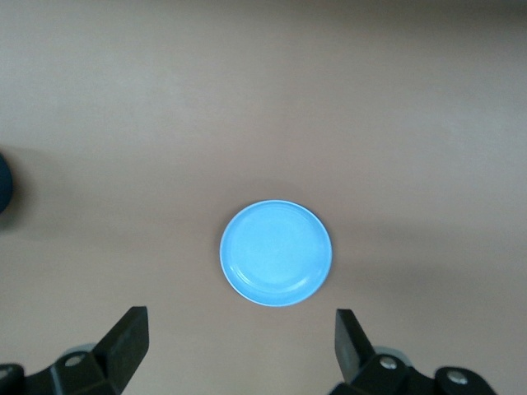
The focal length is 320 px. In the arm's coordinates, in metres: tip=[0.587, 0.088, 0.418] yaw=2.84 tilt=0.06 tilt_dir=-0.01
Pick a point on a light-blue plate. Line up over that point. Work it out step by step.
Light-blue plate: pixel (275, 247)
Going straight down, the gripper lands at: (271, 201)
Offset right in the picture ≈ 0.007 m
Offset up in the picture ≈ -0.085 m
Picture right, in the arm's axes = (cos(yaw), sin(yaw)) = (cos(2.84), sin(2.84)) = (-0.955, 0.297)
Picture up, in the arm's axes = (-sin(yaw), cos(yaw)) = (-0.297, -0.955)
Move = offset right · picture right + offset up · picture up = 0.007 · (-0.955, 0.297) + (-0.085) · (-0.297, -0.955) = (0.019, 0.083) m
Goal = tip + move = (0.587, 0.088) + (0.019, 0.083) = (0.606, 0.171) m
Length of the move = √(0.019² + 0.083²) = 0.085 m
Already lined up (within 0.02 m)? 0.085 ≥ 0.02, so no
